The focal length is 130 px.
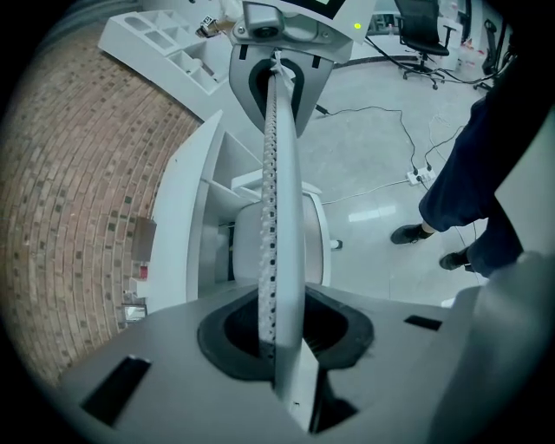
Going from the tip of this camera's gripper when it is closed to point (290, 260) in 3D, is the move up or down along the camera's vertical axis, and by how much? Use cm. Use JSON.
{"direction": "up", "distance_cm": 3.2}

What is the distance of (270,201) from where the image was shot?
7.9 centimetres

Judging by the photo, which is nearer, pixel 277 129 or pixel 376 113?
pixel 277 129

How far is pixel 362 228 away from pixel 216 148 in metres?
0.898

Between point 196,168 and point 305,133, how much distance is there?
108.0 cm

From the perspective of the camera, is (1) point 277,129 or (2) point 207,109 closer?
(1) point 277,129

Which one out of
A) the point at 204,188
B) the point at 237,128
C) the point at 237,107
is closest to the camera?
the point at 204,188

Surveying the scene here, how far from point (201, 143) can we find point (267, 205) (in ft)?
1.924

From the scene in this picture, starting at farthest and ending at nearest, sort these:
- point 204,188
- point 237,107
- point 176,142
point 237,107 → point 176,142 → point 204,188

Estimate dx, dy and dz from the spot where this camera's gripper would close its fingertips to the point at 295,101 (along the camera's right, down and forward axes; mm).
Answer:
(9, -179, 0)

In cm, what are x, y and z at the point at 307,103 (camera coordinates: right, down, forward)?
(2.9, -12.0, 10.8)

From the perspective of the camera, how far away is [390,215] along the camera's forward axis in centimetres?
65.7

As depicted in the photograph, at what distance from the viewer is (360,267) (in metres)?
0.681

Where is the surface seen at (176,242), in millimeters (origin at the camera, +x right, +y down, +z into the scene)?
(-340, 76, 364)

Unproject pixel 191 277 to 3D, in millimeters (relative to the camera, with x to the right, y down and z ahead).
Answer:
(-288, 191, 360)

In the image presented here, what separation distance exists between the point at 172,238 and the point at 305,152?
1.112 metres

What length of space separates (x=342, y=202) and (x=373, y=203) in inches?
7.71

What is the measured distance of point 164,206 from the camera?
510mm

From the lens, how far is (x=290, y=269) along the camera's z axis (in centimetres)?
6.5

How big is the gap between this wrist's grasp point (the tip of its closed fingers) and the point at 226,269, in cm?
108.4

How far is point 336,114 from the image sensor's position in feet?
3.249

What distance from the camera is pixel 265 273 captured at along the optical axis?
0.065 meters

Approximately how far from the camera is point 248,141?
1.294 meters

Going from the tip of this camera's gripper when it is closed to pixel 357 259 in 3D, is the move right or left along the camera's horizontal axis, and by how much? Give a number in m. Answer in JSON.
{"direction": "right", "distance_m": 0.459}

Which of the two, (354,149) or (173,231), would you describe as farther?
(354,149)

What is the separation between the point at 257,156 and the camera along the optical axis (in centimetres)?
133.5

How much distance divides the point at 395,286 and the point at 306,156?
44.27 inches
